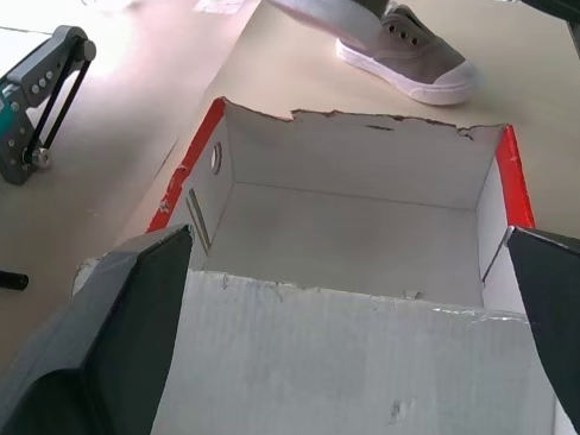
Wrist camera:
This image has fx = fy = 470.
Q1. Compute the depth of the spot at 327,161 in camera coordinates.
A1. 0.341 m

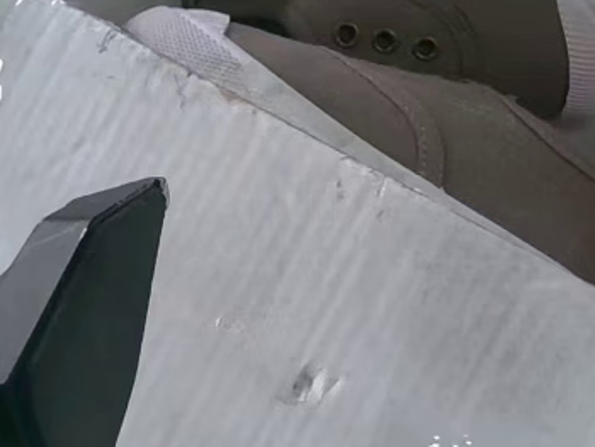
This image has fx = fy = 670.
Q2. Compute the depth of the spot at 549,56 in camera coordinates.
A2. 0.183 m

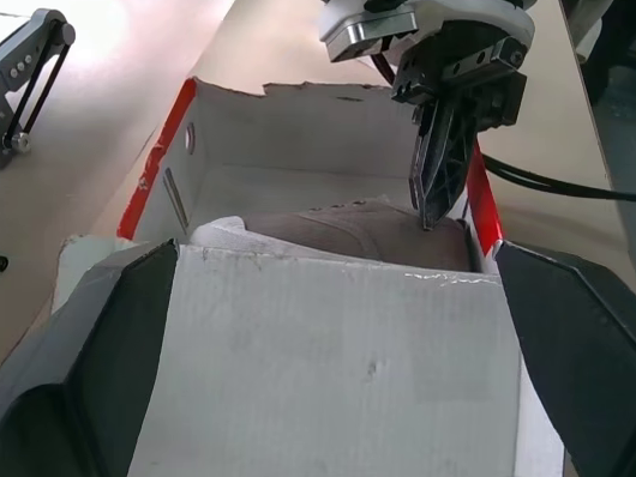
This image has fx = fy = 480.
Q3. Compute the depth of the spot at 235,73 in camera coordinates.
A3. 0.452 m

